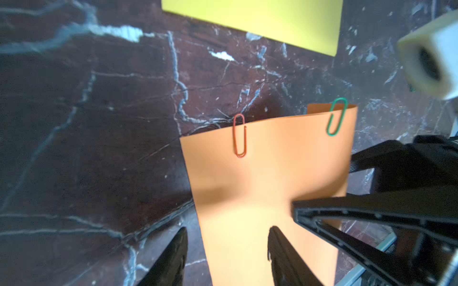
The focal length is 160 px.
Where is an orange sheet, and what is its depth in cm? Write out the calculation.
Pixel: (294, 165)
Opposite edges: (192, 194), (344, 194)
Apparent span = 344 - 192 = 152 px
Actual span ~ 11.1 cm
Distance = focal length * actual span / apparent span = 160 * 11.1 / 152 = 11.7 cm
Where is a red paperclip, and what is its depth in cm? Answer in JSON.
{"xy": [239, 155], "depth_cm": 10.9}
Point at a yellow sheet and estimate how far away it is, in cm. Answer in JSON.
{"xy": [303, 23], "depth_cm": 12.3}
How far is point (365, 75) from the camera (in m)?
0.177
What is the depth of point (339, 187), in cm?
11.5
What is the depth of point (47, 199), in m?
0.074
